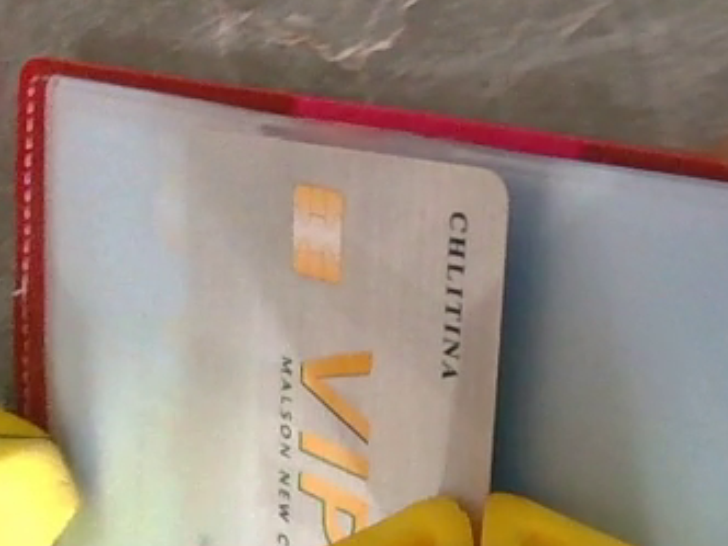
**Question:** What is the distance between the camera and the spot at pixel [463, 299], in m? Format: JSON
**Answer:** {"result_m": 0.090}

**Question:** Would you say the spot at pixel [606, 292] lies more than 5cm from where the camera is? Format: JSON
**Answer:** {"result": true}

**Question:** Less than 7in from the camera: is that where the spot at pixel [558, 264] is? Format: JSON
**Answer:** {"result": true}

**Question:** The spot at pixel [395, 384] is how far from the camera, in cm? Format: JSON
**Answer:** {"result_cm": 9.8}

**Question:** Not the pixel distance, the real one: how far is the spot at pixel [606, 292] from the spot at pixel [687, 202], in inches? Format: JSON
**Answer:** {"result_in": 0.5}

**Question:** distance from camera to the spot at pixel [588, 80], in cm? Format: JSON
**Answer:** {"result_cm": 9.3}

